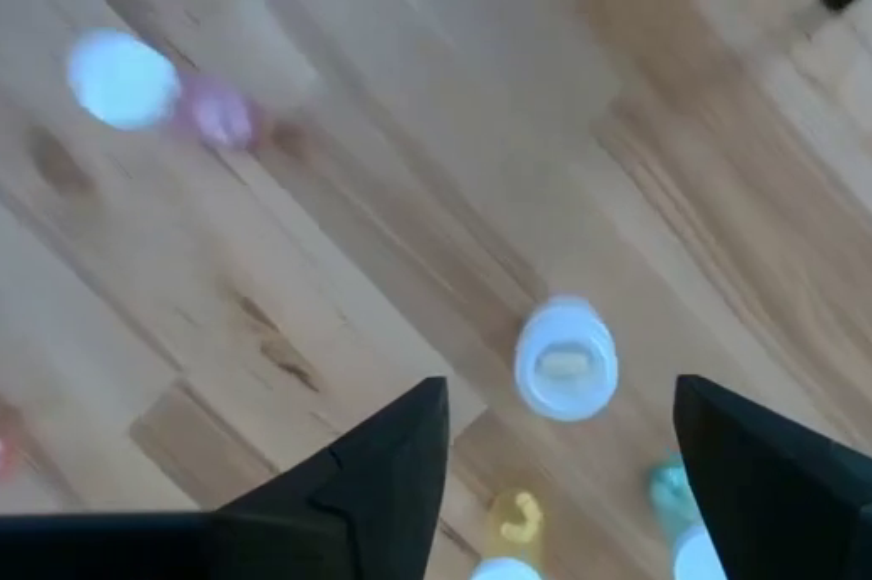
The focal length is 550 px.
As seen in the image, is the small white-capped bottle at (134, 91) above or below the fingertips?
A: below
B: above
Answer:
B
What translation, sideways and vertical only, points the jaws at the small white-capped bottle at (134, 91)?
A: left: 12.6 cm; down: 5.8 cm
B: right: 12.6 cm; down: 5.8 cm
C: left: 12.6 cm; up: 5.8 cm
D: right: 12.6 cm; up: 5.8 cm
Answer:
C
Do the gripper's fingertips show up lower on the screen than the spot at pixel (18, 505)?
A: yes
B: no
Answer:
B
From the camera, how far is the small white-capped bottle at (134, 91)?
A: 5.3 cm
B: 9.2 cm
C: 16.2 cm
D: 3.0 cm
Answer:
C
